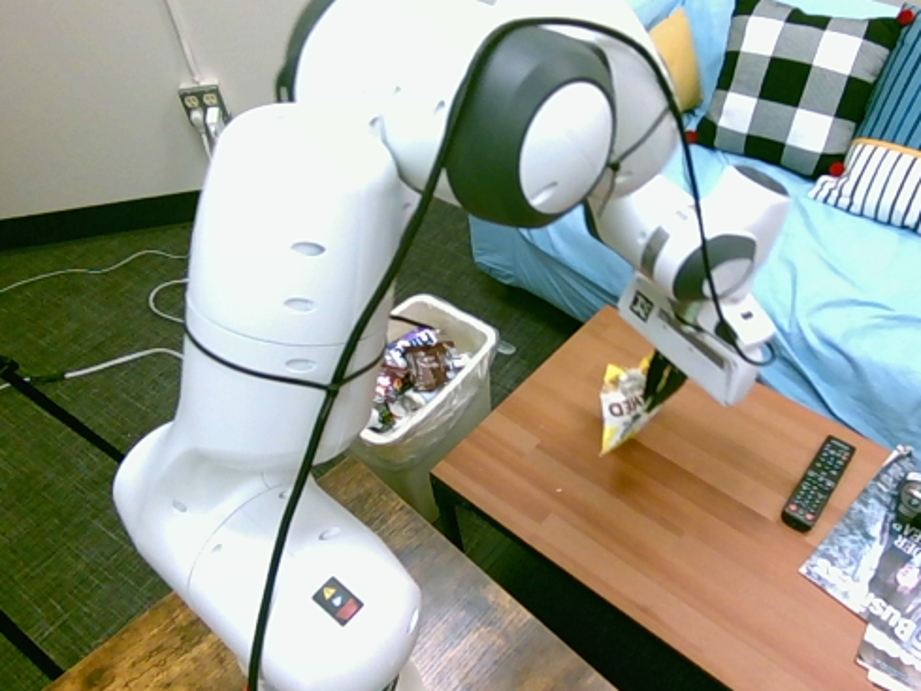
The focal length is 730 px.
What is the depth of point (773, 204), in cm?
75.4
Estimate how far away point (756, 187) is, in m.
0.748
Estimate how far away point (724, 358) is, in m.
0.854
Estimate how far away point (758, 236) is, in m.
0.767
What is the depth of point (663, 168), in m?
0.556
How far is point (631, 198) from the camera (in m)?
0.759
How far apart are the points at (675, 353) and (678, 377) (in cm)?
3.5
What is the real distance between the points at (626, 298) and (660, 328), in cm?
6.4
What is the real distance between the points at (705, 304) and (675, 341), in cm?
8.8
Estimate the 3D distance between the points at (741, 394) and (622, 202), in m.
0.271
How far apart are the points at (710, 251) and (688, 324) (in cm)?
16.5
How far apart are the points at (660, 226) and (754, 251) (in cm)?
10.3
